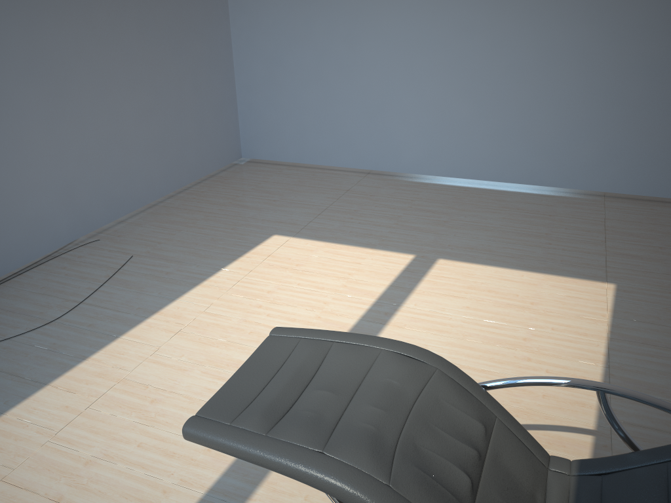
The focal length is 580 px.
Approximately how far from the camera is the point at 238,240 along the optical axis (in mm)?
4753

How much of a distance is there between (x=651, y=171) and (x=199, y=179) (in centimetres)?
444

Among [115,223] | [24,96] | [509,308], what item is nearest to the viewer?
[509,308]

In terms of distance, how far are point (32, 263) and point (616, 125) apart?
507 cm

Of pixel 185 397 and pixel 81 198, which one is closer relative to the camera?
pixel 185 397

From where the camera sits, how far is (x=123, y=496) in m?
2.36

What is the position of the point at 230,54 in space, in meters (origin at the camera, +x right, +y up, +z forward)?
(-1.16, 2.18, 6.43)

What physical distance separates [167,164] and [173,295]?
7.12 feet

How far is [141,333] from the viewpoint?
350 centimetres

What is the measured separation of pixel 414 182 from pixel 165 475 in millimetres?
4261

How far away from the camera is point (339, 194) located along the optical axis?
18.9ft

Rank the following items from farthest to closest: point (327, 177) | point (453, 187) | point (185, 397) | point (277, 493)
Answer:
1. point (327, 177)
2. point (453, 187)
3. point (185, 397)
4. point (277, 493)

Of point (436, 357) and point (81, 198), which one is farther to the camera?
point (81, 198)

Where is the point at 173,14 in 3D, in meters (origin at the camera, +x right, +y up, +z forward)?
(-1.52, 2.23, 5.45)

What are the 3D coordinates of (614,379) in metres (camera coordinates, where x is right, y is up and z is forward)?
(1.44, -0.66, 2.99)

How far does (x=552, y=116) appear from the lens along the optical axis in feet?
17.9

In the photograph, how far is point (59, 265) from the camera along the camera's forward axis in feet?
14.4

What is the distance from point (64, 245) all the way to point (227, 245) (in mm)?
1295

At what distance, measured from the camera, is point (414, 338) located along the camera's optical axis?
3.37 meters

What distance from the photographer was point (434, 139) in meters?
5.97

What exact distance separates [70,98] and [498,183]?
399 cm

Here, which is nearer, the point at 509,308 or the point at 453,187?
the point at 509,308

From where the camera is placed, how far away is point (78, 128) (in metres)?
4.60
